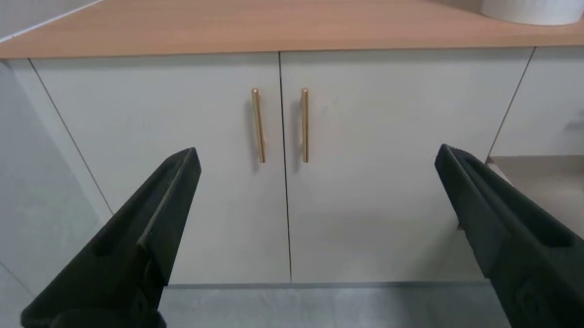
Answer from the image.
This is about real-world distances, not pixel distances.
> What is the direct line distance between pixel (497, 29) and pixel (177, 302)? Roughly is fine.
42 in
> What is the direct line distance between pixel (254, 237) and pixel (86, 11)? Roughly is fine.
24 in
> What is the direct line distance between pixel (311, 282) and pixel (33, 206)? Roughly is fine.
27 in
